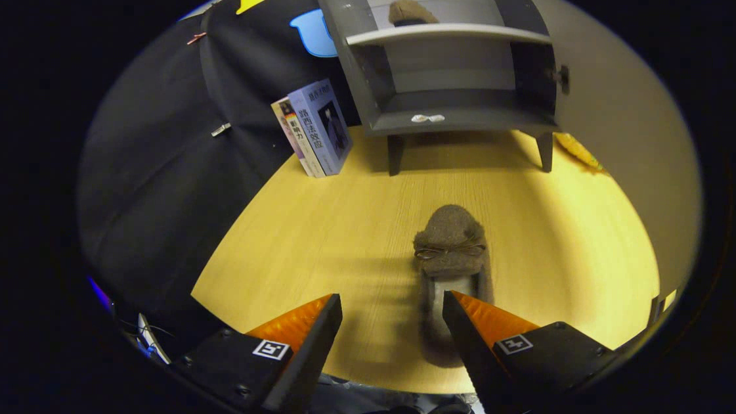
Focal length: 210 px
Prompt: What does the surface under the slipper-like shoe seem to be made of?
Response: Light-coloured wood or wood laminate

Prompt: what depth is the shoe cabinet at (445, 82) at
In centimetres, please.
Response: 46.6

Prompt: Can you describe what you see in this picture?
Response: A wide-angle view shows two black and orange gripper jaws near a fuzzy brown shoe on a light wooden surface, with a small grey shelf unit holding another brown item and some upright books behind it.

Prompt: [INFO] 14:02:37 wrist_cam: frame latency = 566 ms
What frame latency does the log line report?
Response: 566 ms

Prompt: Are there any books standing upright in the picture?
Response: Yes, a few books are standing upright on the left.

